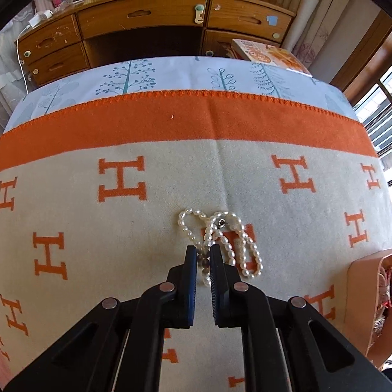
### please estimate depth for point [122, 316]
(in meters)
The depth is 0.063 meters.

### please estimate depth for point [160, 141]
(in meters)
The depth is 0.173 meters.

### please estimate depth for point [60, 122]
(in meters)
The depth is 0.174 meters.

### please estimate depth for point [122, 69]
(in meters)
The depth is 0.213 meters.

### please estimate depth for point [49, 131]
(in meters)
The depth is 0.169 meters.

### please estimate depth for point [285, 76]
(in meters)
The depth is 0.243 meters.

